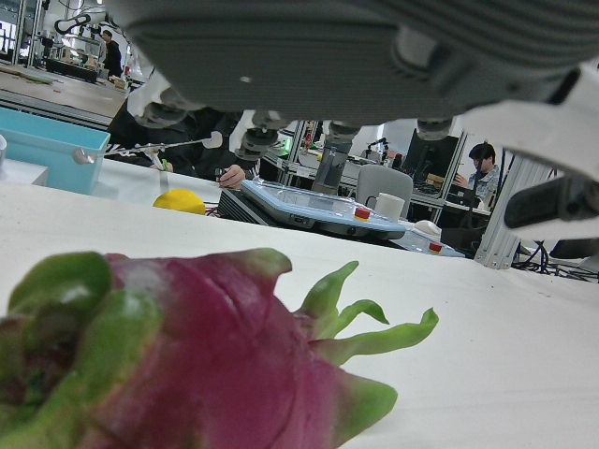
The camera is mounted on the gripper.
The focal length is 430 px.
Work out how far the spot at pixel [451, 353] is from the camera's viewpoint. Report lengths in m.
0.394 m.

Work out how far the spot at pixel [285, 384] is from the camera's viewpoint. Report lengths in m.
0.134 m.

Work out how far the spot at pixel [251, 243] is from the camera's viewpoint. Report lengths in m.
0.536 m.

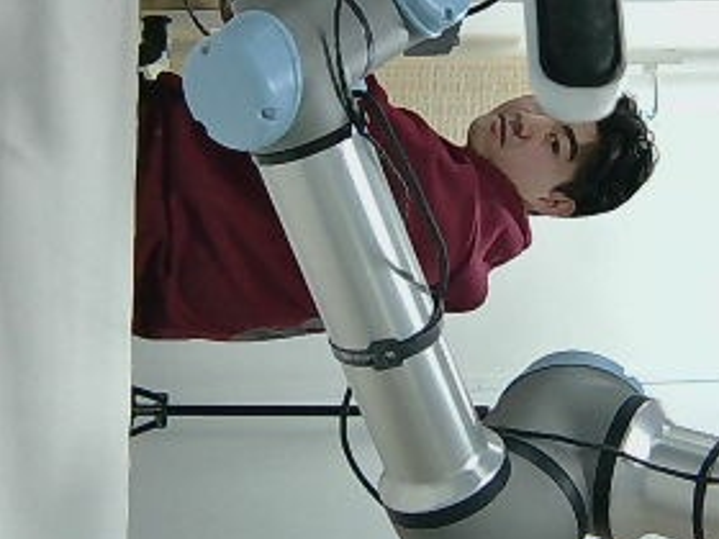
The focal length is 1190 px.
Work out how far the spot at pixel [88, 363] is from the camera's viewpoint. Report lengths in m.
1.229 m.

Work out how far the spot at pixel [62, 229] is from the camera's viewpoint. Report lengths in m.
1.109 m.

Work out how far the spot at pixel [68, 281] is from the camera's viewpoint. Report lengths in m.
1.134 m.

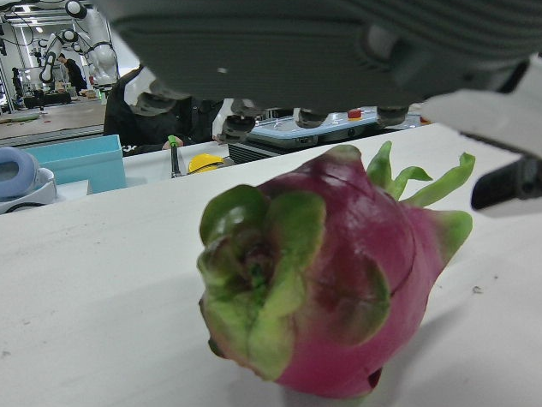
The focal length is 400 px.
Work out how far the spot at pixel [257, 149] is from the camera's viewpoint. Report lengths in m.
0.824 m.

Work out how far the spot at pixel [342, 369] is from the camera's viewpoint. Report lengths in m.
0.151 m.

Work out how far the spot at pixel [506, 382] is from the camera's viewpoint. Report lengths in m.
0.185 m.

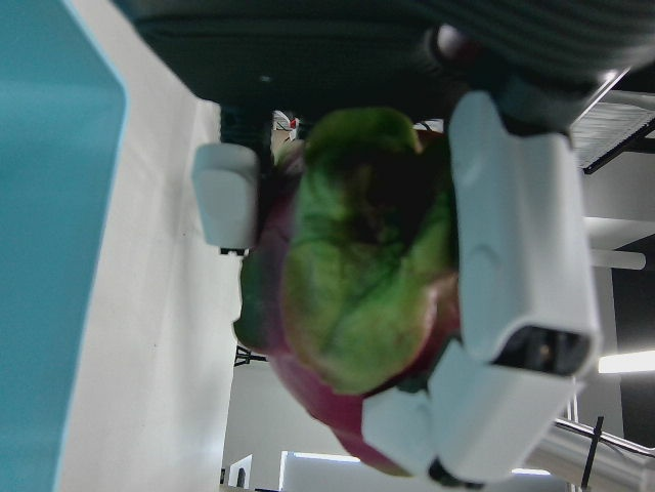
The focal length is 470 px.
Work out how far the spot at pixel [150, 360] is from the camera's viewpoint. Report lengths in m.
0.655 m.

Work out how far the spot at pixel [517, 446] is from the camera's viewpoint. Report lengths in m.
0.076 m.

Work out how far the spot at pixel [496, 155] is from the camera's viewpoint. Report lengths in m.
0.073 m.

